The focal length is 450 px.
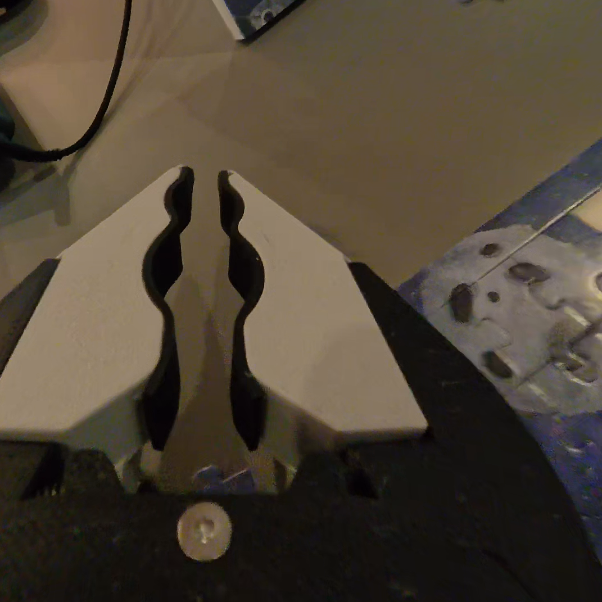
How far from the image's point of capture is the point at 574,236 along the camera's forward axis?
0.584ft

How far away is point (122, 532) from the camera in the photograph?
5.2 cm

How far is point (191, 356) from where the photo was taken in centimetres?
17.8

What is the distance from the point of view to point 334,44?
0.716ft

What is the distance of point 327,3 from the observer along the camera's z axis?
0.746 ft

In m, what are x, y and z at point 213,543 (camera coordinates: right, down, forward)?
(-0.011, 0.027, 0.058)

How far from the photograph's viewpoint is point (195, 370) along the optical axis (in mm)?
176

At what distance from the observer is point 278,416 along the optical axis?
74mm

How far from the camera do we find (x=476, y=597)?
0.056m

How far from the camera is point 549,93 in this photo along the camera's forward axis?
197 millimetres

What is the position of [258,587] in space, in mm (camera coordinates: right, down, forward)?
(-5, 28, 52)
